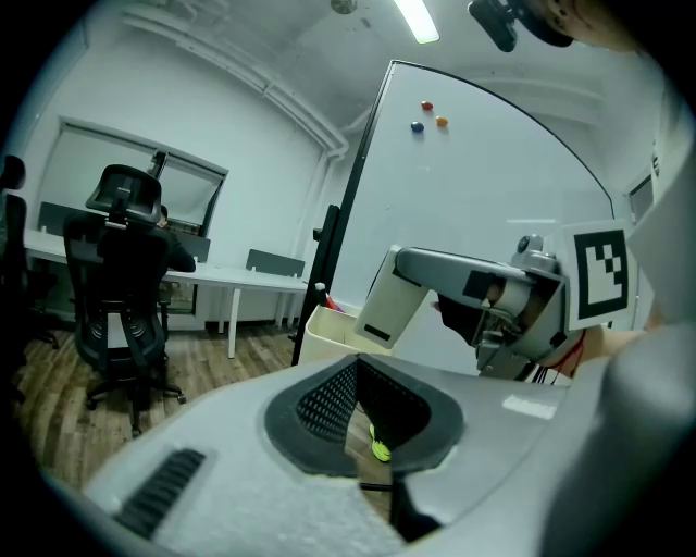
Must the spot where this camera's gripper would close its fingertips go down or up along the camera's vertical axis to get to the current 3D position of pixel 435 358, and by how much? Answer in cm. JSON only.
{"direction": "down", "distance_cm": 10.4}

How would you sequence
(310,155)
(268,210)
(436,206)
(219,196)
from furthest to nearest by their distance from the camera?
(310,155), (268,210), (219,196), (436,206)

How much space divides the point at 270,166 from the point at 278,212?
583 mm

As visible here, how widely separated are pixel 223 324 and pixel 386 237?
2.11 meters

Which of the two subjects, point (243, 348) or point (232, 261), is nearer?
point (243, 348)

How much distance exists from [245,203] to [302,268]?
1.11 m

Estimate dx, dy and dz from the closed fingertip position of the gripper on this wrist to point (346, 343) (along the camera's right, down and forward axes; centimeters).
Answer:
(-1.4, 5.0, 13.0)

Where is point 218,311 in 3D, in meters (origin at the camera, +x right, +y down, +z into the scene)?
(-1.499, 0.410, 1.541)

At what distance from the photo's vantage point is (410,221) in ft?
0.91

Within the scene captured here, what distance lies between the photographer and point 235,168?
137.3 cm

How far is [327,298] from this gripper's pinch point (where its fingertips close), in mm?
148

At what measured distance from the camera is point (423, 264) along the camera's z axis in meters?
0.12

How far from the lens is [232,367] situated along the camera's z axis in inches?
44.46

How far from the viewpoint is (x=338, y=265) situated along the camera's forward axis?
29.2cm

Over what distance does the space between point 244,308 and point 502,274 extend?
2291 millimetres

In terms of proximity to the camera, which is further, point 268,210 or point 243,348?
point 268,210

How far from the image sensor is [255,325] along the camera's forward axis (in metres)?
1.98

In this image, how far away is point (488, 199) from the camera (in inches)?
10.09

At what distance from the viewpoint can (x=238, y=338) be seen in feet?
5.15

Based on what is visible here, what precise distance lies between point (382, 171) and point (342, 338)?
309 mm

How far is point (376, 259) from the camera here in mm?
284

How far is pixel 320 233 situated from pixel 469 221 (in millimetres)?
280

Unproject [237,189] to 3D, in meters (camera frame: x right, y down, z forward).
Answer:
(-1.241, -0.946, 1.475)

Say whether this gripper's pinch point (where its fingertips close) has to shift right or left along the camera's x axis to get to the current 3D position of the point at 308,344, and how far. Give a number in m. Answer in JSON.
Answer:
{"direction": "left", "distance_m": 0.061}

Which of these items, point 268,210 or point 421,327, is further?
point 268,210

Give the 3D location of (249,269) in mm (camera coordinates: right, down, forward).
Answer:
(-1179, -74, 1741)

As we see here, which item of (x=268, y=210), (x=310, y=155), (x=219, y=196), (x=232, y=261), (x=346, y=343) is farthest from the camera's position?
(x=310, y=155)
